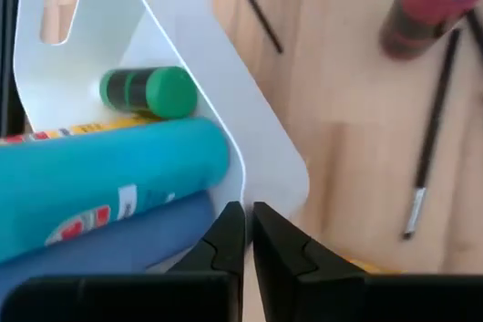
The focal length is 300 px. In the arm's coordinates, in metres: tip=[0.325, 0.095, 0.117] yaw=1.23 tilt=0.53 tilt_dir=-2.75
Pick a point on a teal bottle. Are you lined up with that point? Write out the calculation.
Teal bottle: at (13, 194)
Spot straight below the gripper: (294, 197)
Gap right in the picture ≈ -0.077 m
Gap up in the picture ≈ 0.009 m
Picture right, in the arm's axes = (cos(yaw), sin(yaw)) = (cos(1.23), sin(1.23)) = (0.334, 0.942)
Picture up, in the arm's axes = (-sin(yaw), cos(yaw)) = (-0.942, 0.334)
Move = gap right × picture right + gap up × picture up = -0.077 × (0.334, 0.942) + 0.009 × (-0.942, 0.334) = (-0.034, -0.070) m
Goal = tip + move = (0.325, 0.095) + (-0.034, -0.070) = (0.291, 0.025) m
Distance to move = √((-0.034)² + (-0.070)²) = 0.078 m
Lined up (within 0.02 m)? 0.078 ≥ 0.02, so no
